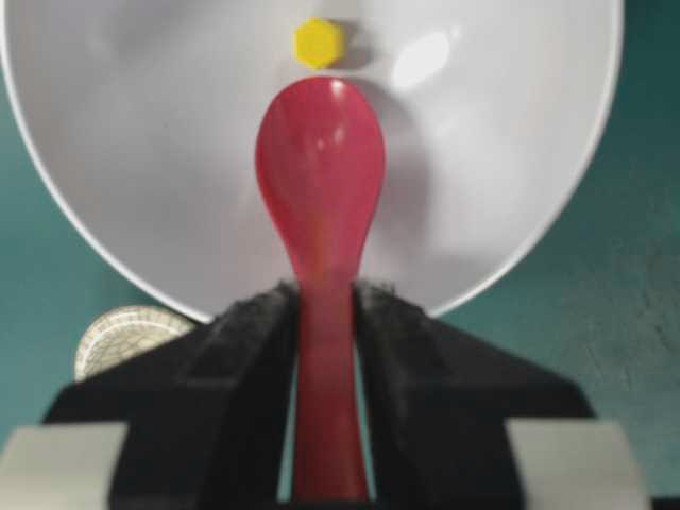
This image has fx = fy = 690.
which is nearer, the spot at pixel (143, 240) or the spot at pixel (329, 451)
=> The spot at pixel (329, 451) is nearer.
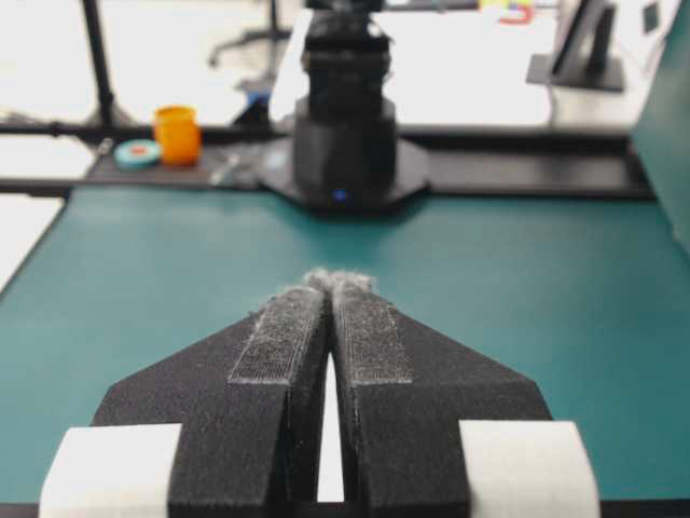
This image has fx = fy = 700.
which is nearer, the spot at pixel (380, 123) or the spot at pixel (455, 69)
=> The spot at pixel (380, 123) is nearer.
